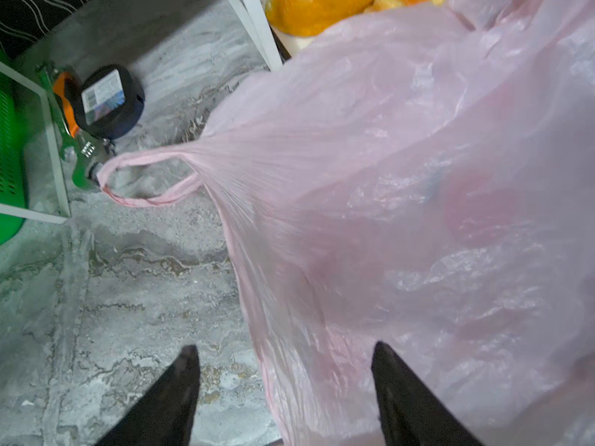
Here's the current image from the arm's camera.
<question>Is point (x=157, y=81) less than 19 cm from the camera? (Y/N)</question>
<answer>N.</answer>
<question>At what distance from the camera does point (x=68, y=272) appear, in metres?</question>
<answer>0.258 m.</answer>
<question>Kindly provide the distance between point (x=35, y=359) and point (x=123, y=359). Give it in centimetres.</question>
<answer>11.0 cm.</answer>
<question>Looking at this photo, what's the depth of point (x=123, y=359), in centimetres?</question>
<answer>22.5 cm.</answer>
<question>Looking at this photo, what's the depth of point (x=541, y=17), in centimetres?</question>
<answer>14.8 cm.</answer>
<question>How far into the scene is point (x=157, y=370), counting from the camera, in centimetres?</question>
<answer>21.6 cm.</answer>
